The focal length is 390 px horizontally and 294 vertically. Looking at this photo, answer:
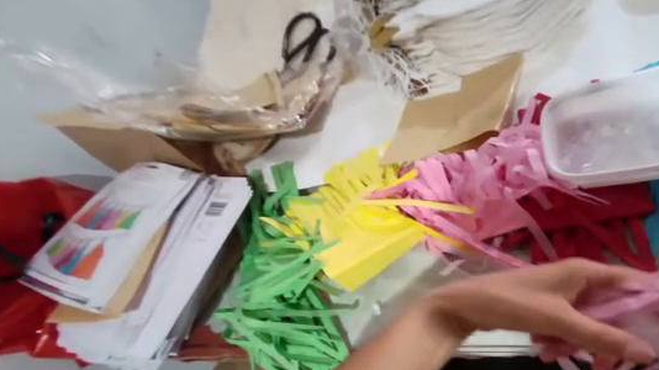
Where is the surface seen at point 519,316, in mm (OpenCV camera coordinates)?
(104, 94, 193)

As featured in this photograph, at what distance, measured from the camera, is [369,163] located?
0.58 meters

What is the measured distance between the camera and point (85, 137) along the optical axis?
849 mm

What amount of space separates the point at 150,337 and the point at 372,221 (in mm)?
355

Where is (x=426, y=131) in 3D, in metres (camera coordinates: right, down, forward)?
(0.129, -0.097, 0.572)

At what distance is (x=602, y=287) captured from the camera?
0.630 ft

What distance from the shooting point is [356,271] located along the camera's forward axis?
1.386 feet

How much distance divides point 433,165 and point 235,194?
30.7 cm

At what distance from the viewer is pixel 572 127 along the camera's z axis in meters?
0.38

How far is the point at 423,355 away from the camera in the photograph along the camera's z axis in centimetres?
22.7

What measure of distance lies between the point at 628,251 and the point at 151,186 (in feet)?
2.11

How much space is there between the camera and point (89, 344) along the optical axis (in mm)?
622

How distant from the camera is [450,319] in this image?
22.3cm

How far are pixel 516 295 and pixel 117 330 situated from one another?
0.56 metres

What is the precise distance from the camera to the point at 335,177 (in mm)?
607

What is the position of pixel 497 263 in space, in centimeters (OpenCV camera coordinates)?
(15.9, 9.3, 36.0)
